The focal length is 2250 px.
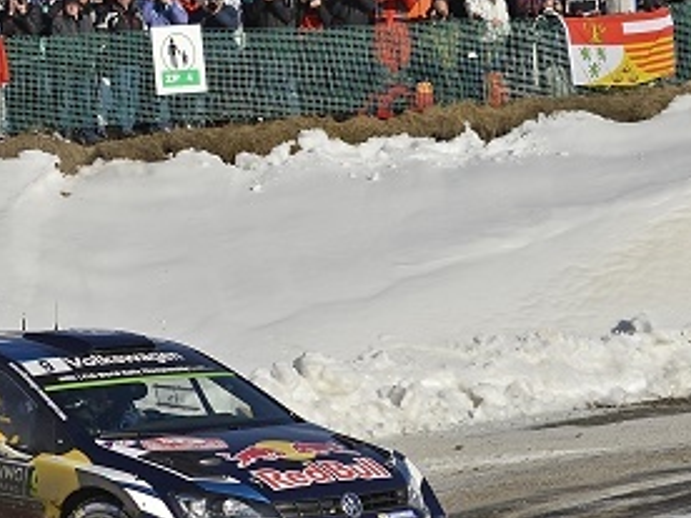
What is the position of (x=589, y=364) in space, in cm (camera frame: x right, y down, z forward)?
(240, 103, 2228)

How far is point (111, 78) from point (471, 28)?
16.0 feet

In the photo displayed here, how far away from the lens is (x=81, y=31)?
93.6 feet

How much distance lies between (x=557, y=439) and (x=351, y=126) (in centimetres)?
1123

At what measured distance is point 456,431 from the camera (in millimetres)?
20104

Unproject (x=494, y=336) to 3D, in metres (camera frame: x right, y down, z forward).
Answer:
(1.56, 0.81, 23.69)

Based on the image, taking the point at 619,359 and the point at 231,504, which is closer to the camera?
the point at 231,504

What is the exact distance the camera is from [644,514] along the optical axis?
48.3 feet

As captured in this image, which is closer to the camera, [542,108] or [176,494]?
[176,494]

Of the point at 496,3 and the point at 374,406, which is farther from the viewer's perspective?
the point at 496,3

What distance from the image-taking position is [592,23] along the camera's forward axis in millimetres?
30487

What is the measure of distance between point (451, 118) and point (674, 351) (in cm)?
772

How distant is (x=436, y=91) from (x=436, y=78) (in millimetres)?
176

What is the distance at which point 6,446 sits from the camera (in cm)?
1180

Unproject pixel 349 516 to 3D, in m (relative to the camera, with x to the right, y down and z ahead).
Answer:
(0.02, 1.26, 11.09)

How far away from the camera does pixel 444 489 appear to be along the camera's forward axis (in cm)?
1630

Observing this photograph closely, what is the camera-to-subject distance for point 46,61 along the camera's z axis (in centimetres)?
2872

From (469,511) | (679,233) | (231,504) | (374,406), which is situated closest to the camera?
(231,504)

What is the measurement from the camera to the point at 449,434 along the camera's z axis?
19.9m

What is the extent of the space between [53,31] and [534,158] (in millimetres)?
6440

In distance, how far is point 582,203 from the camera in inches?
1109

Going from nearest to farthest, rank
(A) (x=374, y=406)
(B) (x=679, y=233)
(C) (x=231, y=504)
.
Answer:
(C) (x=231, y=504), (A) (x=374, y=406), (B) (x=679, y=233)

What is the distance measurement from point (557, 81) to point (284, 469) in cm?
1991
